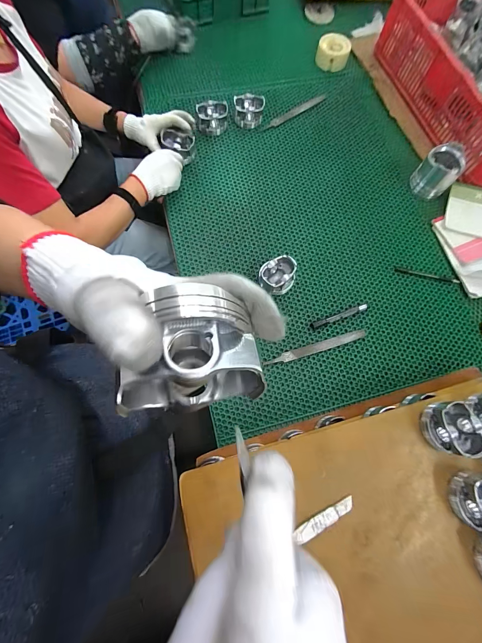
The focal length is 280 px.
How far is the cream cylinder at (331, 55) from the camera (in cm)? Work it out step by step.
Edges: (332, 32), (332, 73)
Physical size across the line of sight ~ 12.3 cm
Size in pixels = 73 - 32 = 41 px
Distance from the camera = focal length * physical size / size in pixels = 280 * 12.3 / 41 = 84.0 cm
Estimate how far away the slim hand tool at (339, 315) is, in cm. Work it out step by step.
Edges: (310, 326), (368, 306)
Physical size across the line of sight ~ 13.8 cm
Size in pixels = sqrt((368 - 310)**2 + (326 - 306)**2) = 61 px
Distance from the camera = focal length * physical size / size in pixels = 280 * 13.8 / 61 = 63.3 cm
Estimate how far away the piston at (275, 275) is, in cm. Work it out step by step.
Edges: (280, 255), (279, 295)
Physical size across the line of sight ~ 9.2 cm
Size in pixels = sqrt((280 - 279)**2 + (295 - 255)**2) = 40 px
Distance from the camera = focal length * physical size / size in pixels = 280 * 9.2 / 40 = 64.4 cm
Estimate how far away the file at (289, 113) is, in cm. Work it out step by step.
Edges: (262, 129), (326, 96)
Physical size across the line of sight ~ 20.6 cm
Size in pixels = sqrt((326 - 262)**2 + (129 - 96)**2) = 72 px
Distance from the camera = focal length * physical size / size in pixels = 280 * 20.6 / 72 = 80.1 cm
